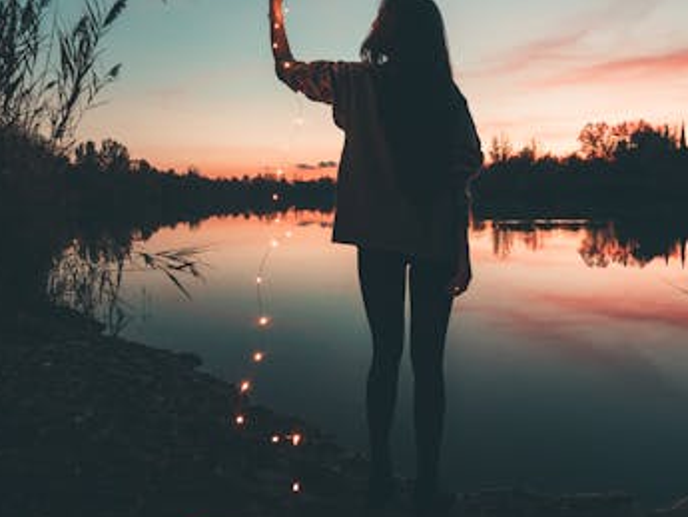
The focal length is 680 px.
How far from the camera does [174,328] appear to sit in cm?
1233

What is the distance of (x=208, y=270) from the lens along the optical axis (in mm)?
23129

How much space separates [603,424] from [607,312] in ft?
22.7

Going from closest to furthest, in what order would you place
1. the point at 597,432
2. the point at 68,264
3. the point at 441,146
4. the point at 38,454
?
the point at 441,146
the point at 38,454
the point at 597,432
the point at 68,264

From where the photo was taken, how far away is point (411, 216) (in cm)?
350

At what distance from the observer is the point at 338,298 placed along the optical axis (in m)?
16.4

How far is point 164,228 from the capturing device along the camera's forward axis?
53.9 meters

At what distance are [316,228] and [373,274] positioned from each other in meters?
54.2

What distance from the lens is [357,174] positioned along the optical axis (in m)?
3.62

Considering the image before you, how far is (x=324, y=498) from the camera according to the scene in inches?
162

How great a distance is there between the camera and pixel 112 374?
6.49m

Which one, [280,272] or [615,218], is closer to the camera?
[280,272]

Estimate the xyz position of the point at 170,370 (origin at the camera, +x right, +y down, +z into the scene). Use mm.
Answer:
(-1794, 1156, 7551)

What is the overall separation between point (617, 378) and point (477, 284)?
983cm

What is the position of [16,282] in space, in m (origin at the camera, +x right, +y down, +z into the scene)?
(-3.85, 0.25, 8.62)

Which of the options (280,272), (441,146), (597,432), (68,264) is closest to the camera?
(441,146)

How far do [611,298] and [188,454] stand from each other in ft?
40.1

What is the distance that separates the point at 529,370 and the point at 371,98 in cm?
626

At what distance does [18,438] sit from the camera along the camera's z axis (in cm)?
451

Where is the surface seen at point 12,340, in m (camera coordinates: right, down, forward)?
(-3.18, 0.77, 7.09)

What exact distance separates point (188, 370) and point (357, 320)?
560cm

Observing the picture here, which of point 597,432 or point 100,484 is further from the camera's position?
point 597,432

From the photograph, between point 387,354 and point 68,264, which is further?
point 68,264
